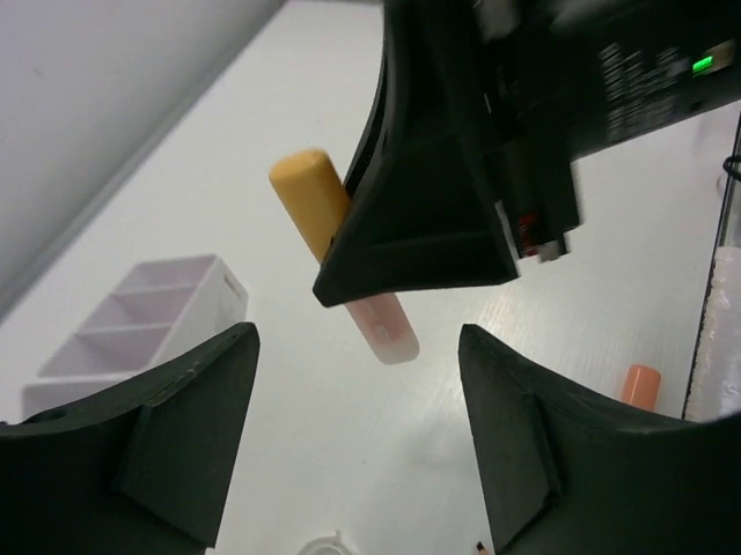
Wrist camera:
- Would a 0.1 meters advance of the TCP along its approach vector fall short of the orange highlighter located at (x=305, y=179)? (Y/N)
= N
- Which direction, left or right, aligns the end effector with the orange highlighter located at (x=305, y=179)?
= left
